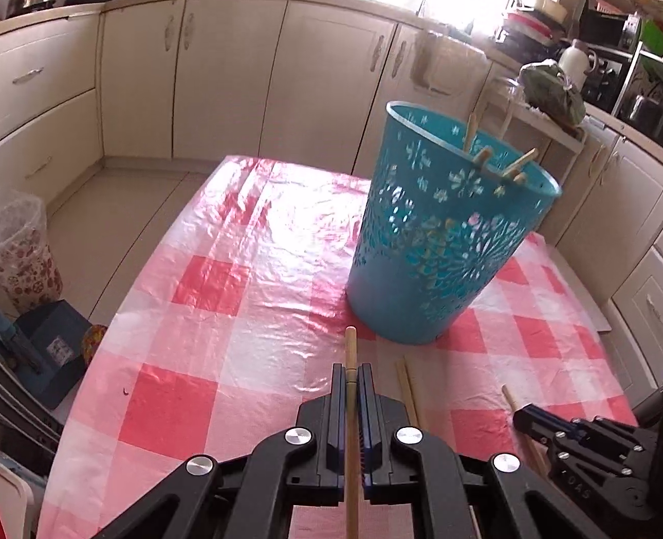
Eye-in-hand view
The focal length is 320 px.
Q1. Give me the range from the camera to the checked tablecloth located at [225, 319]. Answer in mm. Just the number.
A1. 225

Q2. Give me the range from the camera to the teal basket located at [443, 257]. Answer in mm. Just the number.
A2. 180

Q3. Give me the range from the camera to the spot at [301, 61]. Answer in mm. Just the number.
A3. 922

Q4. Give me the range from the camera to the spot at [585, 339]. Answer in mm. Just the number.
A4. 299

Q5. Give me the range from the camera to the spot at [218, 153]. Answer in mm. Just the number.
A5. 1152

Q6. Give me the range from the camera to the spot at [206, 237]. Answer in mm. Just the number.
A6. 282

